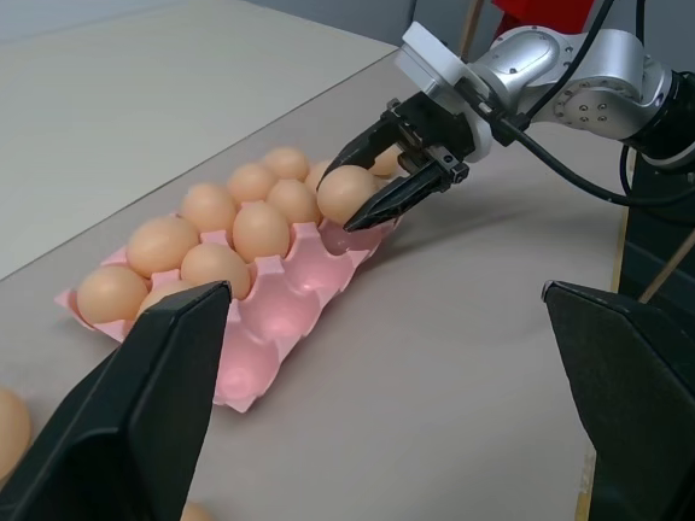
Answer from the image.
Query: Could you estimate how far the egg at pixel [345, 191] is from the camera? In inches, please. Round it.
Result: approximately 13 in
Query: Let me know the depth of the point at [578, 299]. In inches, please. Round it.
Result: approximately 4 in
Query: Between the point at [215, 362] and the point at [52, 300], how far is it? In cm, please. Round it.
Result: approximately 27 cm
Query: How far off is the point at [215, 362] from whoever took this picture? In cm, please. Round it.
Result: approximately 9 cm
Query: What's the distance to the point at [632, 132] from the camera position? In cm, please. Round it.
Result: approximately 34 cm
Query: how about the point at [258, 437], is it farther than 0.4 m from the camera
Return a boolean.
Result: false
